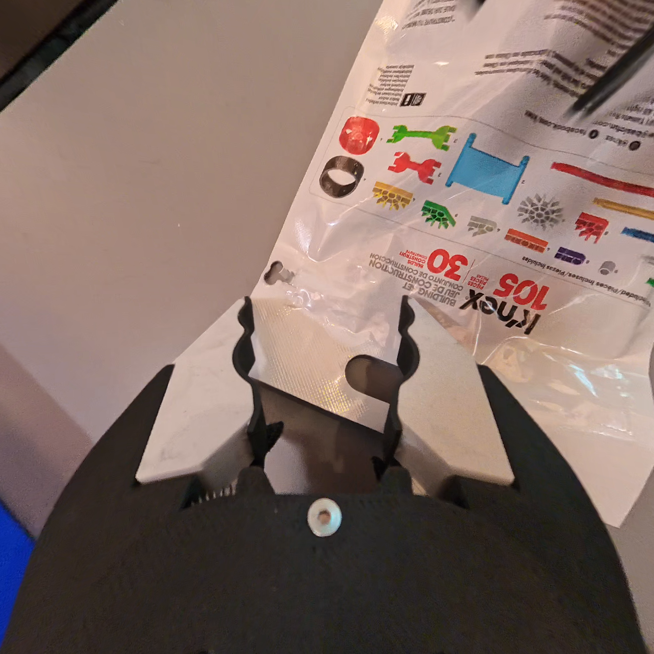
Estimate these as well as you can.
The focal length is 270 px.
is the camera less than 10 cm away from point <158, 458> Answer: yep
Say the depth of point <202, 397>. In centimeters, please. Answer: 7.8
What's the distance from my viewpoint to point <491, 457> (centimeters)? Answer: 6.3
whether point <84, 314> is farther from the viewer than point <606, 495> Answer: yep
